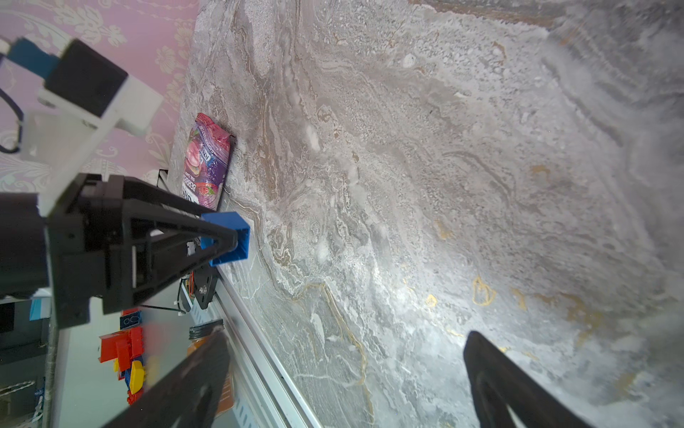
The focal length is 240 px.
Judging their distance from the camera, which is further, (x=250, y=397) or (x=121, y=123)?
(x=250, y=397)

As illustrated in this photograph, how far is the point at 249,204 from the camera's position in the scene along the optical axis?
33.3 cm

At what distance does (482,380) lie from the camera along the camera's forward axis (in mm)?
81

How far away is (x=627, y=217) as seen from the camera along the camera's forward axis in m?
0.114

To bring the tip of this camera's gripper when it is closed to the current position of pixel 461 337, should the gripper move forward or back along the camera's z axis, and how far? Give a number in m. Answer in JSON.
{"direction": "forward", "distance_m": 0.063}

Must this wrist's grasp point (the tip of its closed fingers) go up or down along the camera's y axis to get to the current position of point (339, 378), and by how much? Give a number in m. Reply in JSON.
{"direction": "down", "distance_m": 0.094}

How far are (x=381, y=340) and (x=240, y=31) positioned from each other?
17.44 inches

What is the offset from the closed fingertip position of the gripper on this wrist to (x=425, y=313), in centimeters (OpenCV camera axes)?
(5.9, 2.0, 7.8)

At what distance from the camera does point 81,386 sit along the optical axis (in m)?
0.741

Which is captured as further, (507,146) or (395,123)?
(395,123)

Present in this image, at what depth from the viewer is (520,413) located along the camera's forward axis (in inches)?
2.54

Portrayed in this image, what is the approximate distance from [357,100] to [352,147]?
1.57 inches

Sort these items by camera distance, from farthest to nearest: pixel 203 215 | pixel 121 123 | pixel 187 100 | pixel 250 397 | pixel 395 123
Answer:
1. pixel 187 100
2. pixel 250 397
3. pixel 203 215
4. pixel 395 123
5. pixel 121 123

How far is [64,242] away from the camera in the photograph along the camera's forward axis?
12.7cm

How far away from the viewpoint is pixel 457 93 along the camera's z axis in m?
0.166

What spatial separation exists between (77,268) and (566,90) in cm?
28.5

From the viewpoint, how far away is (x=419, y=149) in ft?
0.594

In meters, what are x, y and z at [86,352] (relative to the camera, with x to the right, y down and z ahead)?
(-0.781, 0.408, 0.727)

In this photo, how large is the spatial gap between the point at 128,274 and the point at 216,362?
0.106 m

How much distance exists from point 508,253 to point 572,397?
72mm

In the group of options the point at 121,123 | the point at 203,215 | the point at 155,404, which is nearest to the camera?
the point at 155,404

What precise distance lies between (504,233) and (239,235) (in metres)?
0.212

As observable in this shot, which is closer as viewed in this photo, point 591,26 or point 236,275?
point 591,26

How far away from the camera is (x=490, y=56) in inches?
6.08

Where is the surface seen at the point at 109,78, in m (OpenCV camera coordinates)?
(-0.136, -0.071, 0.139)

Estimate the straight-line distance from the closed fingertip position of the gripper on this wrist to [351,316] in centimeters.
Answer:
12.7

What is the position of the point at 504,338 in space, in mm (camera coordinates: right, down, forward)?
(95, 72, 142)
